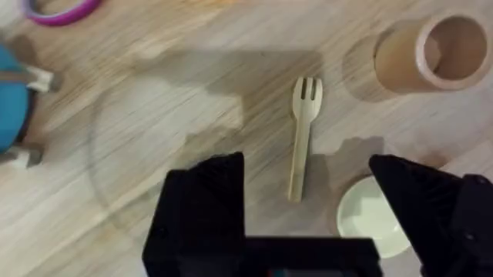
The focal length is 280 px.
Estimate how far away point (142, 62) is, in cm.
24.3
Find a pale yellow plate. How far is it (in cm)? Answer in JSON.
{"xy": [367, 220], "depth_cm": 26.2}
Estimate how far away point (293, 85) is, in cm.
24.9
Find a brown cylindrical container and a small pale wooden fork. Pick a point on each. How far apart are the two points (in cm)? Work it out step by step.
Brown cylindrical container: at (434, 54), depth ≈ 23.6 cm
Small pale wooden fork: at (309, 89), depth ≈ 24.8 cm
Offset across the image ≈ 10.6 cm
Depth offset = 24.8 − 23.6 = 1.2 cm
Total distance = √(offset across the image² + depth offset²) = √(10.6² + 1.2²) = 10.7 cm
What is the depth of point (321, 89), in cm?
24.8
